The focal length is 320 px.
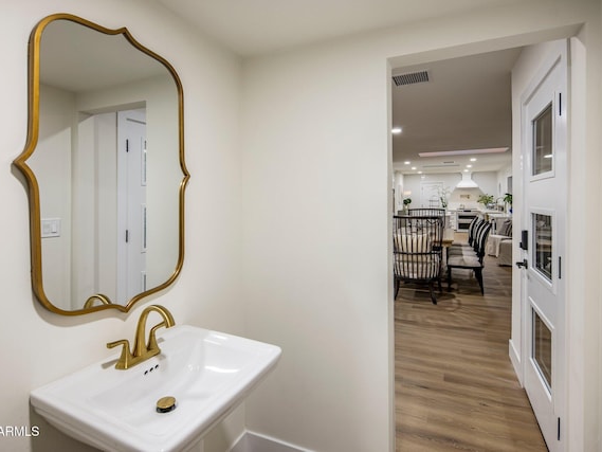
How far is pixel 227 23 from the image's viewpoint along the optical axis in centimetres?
149

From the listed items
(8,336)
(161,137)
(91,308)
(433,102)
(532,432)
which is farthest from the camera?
(433,102)

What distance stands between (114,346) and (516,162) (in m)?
2.79

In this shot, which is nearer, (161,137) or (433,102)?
(161,137)

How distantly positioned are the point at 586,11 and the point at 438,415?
227 cm

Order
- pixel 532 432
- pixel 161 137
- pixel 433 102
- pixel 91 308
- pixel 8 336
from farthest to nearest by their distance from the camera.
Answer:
pixel 433 102, pixel 532 432, pixel 161 137, pixel 91 308, pixel 8 336

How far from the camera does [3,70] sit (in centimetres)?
88

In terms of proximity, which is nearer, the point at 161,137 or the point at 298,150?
the point at 161,137

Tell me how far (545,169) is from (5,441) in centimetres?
257

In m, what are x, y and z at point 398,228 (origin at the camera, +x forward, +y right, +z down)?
(4.42, 1.34, 0.03)

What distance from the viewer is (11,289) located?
90cm

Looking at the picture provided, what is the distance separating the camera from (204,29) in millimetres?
1542

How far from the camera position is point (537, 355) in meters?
2.04

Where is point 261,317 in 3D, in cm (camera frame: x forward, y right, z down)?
(187, -23, 53)

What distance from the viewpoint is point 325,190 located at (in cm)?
168

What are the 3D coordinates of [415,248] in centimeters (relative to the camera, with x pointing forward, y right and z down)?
(411, 146, 28)

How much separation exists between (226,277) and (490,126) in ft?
14.6

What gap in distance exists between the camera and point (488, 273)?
19.7 ft

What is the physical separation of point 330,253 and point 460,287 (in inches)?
163

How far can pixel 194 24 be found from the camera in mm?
1508

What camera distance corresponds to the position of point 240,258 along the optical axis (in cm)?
189

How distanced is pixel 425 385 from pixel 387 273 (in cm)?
144

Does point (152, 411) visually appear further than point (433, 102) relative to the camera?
No
